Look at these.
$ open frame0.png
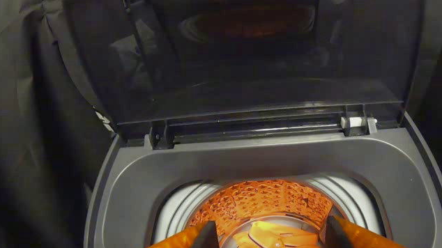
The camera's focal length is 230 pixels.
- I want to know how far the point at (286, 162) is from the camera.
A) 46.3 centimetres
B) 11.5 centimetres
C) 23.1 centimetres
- C
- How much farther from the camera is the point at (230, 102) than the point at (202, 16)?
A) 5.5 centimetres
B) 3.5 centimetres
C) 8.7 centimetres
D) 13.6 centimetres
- A
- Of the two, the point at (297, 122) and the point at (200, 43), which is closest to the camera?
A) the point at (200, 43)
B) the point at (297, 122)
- A
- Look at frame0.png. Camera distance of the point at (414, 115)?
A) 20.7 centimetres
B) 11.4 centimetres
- A
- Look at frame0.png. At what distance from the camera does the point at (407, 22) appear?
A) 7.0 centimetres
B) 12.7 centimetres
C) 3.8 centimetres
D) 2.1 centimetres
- B
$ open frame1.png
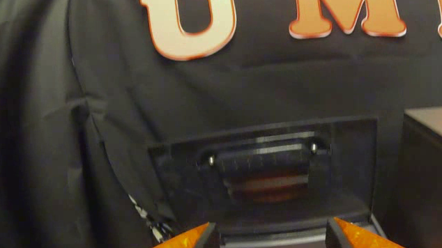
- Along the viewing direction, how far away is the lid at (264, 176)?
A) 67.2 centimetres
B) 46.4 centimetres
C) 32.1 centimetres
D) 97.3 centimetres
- C
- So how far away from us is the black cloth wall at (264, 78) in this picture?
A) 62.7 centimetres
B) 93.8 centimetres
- A
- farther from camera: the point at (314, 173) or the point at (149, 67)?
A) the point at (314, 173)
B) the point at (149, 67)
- B
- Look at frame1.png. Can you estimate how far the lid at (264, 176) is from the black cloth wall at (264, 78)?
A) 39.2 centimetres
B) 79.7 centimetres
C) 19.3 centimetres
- A
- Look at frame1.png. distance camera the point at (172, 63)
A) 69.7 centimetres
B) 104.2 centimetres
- A
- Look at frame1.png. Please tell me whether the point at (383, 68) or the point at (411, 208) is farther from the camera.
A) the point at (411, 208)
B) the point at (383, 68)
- B
